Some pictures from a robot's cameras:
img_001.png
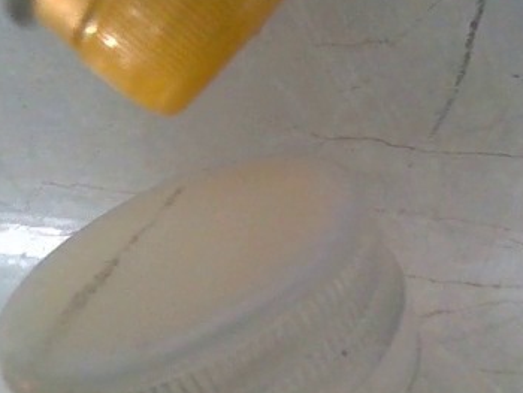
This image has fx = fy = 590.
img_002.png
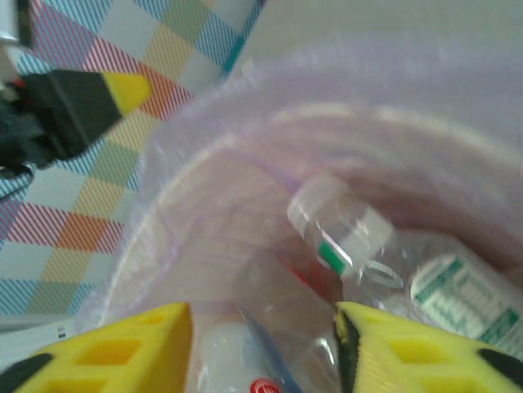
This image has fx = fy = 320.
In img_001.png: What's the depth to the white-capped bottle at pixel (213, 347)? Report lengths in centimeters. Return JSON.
{"answer_cm": 7.3}
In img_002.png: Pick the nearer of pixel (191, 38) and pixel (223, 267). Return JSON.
{"answer": "pixel (223, 267)"}
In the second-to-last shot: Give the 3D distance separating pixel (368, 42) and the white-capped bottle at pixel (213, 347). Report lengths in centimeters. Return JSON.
{"answer_cm": 5.5}
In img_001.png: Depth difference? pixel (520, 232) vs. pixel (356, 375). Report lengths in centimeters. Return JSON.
{"answer_cm": 3.0}
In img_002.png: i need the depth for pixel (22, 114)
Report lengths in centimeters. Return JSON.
{"answer_cm": 22.1}
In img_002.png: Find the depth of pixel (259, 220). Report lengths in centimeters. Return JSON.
{"answer_cm": 23.2}
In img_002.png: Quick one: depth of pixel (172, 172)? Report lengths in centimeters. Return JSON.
{"answer_cm": 19.0}
